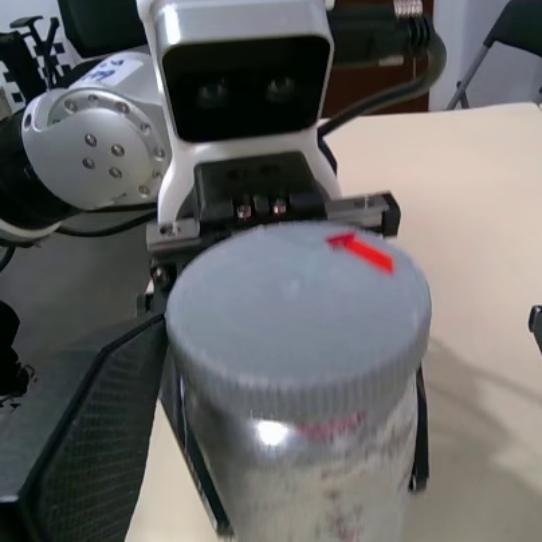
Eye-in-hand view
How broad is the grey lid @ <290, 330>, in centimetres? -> approx. 4.5 cm
